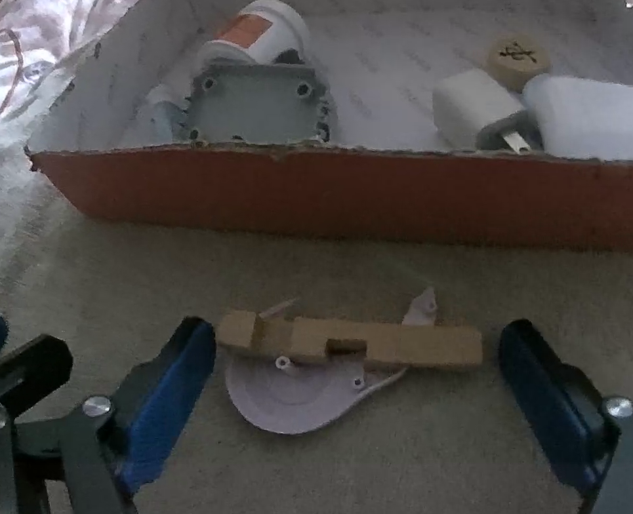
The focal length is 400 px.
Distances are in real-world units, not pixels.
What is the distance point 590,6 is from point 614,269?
0.17 metres

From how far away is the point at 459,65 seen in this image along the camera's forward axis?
0.17 meters

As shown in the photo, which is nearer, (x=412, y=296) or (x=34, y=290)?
(x=412, y=296)

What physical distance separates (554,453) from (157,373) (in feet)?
0.30

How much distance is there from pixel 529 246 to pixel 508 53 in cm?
9.8

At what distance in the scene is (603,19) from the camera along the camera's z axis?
159 millimetres

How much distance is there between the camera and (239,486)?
0.11 meters

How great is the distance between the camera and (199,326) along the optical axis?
0.357 feet

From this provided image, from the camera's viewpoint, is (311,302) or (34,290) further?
(34,290)

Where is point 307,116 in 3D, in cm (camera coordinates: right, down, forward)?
(-0.4, -5.2, 14.3)

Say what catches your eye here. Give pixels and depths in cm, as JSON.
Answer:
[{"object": "plastic disc", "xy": [292, 395], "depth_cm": 11.5}, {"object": "red box", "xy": [391, 198], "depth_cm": 11.0}, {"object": "wooden block", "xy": [351, 343], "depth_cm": 11.0}]

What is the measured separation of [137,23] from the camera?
7.48 inches

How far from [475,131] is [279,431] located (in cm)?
11.3

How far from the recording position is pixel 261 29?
0.15 m

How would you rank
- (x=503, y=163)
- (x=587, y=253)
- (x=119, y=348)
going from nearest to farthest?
(x=503, y=163), (x=587, y=253), (x=119, y=348)

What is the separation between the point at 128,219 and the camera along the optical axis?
6.56 inches

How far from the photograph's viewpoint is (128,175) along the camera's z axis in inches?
5.13

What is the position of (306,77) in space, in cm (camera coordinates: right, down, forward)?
(-0.5, -6.9, 14.5)
